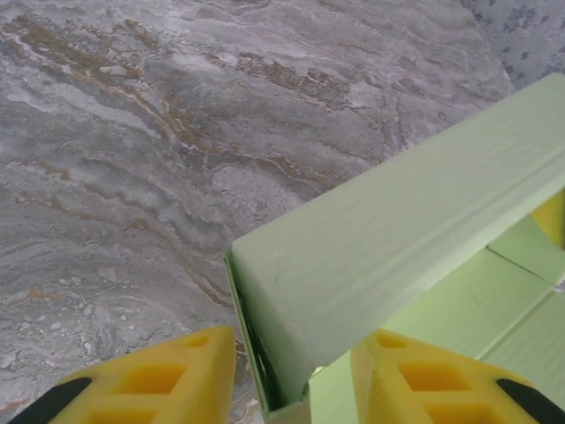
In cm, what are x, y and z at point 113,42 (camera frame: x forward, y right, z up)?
(25.3, -12.2, 12.2)

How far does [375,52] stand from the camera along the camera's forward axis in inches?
15.86

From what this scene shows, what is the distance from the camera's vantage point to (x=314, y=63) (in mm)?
346

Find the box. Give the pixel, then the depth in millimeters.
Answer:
[355, 258], 75 millimeters

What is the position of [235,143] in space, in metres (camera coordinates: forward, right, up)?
(0.270, -0.036, 0.052)

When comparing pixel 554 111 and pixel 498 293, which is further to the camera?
pixel 498 293

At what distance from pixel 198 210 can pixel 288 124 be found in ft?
0.380

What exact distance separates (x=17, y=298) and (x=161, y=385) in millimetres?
150

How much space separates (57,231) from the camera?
0.195m

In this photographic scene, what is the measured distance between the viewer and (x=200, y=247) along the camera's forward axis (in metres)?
0.228

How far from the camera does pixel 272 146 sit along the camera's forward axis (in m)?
0.285

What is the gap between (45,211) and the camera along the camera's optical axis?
0.196m

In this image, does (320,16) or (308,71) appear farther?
(320,16)

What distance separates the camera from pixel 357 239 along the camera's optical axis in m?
0.079

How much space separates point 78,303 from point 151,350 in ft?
0.461

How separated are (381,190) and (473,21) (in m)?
0.639

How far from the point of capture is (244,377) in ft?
0.694

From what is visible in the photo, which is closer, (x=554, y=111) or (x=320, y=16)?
(x=554, y=111)
